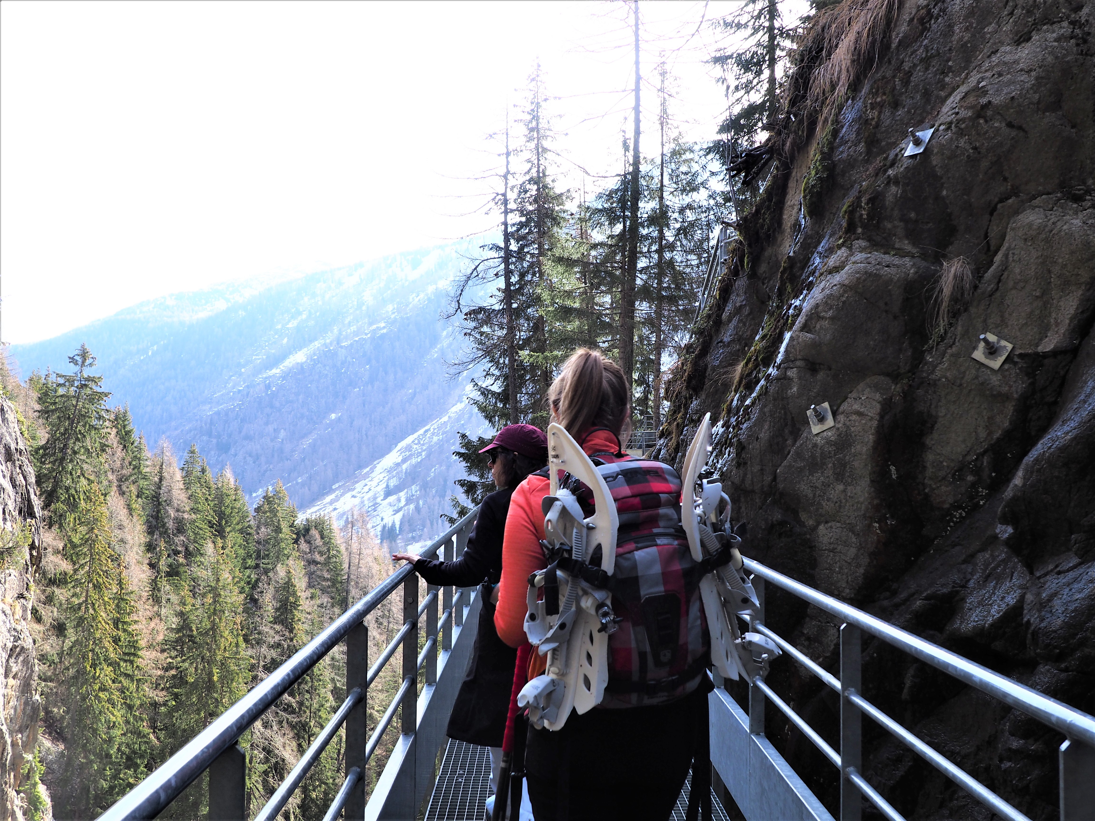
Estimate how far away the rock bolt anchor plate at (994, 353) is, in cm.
497.7
